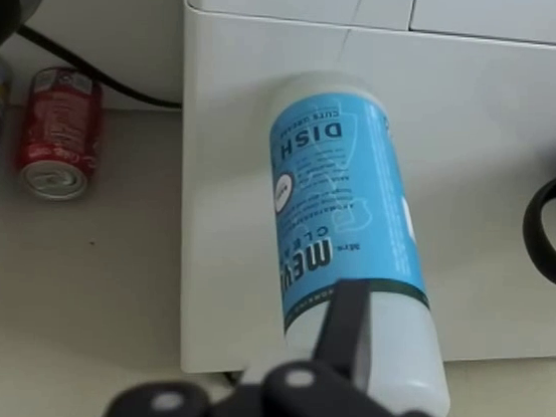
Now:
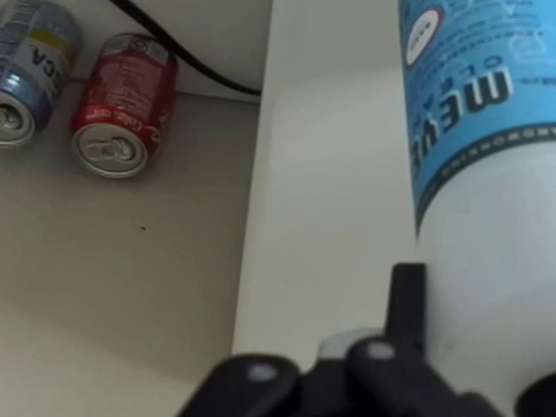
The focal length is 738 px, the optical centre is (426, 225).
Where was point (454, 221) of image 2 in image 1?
[300, 347]
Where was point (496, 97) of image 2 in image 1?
[323, 260]
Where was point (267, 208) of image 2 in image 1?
[195, 260]
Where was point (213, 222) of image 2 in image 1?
[150, 232]
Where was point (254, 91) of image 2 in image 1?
[173, 106]
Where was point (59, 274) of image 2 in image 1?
[26, 293]
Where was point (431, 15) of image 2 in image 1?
[287, 179]
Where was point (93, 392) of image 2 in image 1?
[70, 389]
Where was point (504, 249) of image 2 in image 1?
hidden
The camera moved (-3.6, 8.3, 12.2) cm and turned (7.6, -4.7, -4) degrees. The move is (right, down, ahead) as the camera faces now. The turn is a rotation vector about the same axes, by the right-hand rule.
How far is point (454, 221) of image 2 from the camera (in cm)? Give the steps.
In image 1: (300, 347)
Lens distortion: small
Corrected for the turn = (300, 347) rotated by (-7.6, 4.7, 4) degrees = (347, 441)
Disparity in y = 441 - 221 = 220 px
Pixels from centre = 441 - 225 = 216 px
Depth = (focal length * move down - pixels from centre * move ahead) / disparity = (738 * 8.3 - 216 * 12.2) / 220 = (6125.4 - 2635.2) / 220 = 3490.2 / 220 = 15.9 cm
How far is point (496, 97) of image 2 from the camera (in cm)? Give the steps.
In image 1: (323, 260)
Lens distortion: small
Corrected for the turn = (323, 260) rotated by (-7.6, 4.7, 4) degrees = (378, 353)
Disparity in y = 353 - 97 = 256 px
Pixels from centre = 353 - 225 = 128 px
Depth = (focal length * move down - pixels from centre * move ahead) / disparity = (738 * 8.3 - 128 * 12.2) / 256 = (6125.4 - 1561.6) / 256 = 4563.8 / 256 = 17.8 cm
